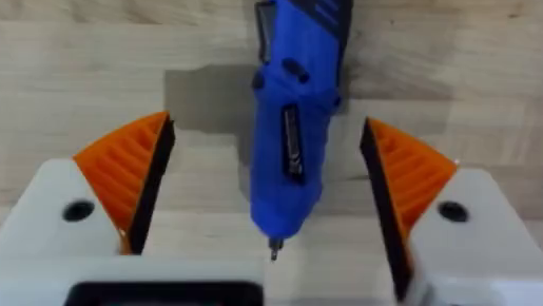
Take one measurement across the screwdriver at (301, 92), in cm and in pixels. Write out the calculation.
Physical span ≈ 5.2 cm
Edge pixels: (253, 90), (340, 94)
Span in the image = √((340 - 253)² + (94 - 90)²) = 87 px
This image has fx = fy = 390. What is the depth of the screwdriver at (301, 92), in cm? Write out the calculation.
Distance = focal length × physical span / span in the image = 390 × 5.2 / 87 = 23.3 cm
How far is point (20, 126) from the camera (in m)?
0.271
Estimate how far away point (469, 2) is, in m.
0.252
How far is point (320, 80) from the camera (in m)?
0.225
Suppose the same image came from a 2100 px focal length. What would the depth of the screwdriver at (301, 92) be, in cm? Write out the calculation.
Distance = focal length × physical span / span in the image = 2100 × 5.2 / 87 = 125.5 cm
